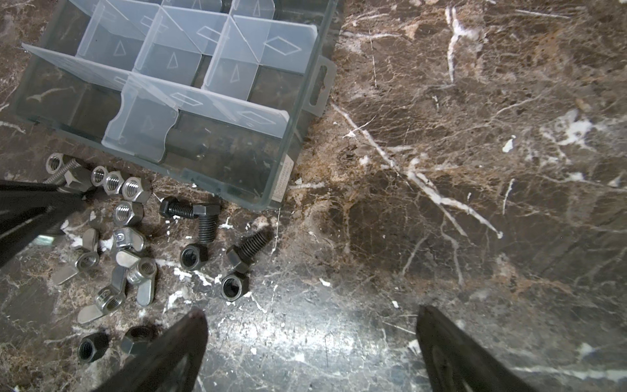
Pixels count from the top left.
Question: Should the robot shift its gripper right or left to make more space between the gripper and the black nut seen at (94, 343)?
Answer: right

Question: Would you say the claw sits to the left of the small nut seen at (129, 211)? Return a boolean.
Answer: False

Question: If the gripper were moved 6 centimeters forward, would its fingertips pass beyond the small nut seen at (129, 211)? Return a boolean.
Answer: False

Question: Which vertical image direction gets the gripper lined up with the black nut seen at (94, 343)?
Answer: down

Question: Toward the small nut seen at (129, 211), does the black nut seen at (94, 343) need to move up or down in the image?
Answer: up

